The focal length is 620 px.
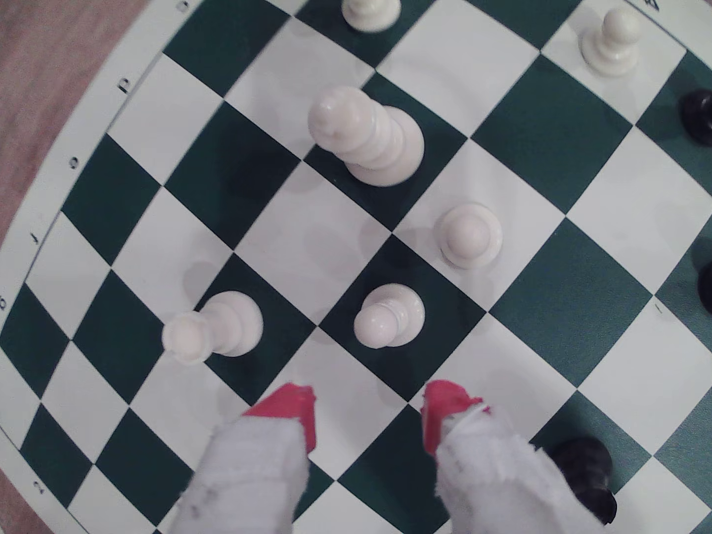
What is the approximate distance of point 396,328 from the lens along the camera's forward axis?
16.1 centimetres

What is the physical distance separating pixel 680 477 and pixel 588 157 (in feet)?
0.36

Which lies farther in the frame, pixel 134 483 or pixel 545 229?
pixel 134 483

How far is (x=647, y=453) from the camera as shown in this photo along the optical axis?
6.53 inches

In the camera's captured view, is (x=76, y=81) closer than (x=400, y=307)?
No

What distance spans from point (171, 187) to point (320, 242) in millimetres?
58

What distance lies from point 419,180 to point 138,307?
0.353 ft

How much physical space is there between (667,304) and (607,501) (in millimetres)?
62

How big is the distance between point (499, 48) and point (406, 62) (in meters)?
0.03

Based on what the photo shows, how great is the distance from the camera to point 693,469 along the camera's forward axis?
162 mm

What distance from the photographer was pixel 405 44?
18.0 cm

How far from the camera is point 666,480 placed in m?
0.16

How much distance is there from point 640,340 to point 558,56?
0.09m

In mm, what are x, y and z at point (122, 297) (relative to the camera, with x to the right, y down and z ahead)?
(-85, 11, 208)

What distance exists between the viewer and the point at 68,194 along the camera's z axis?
214 millimetres

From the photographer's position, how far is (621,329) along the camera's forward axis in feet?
0.55

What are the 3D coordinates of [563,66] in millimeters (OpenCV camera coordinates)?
(63, -62, 169)

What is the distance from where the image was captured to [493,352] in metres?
0.18

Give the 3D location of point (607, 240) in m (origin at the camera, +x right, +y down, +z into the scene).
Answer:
(0.074, -0.008, 0.168)

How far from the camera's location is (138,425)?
20.9 centimetres
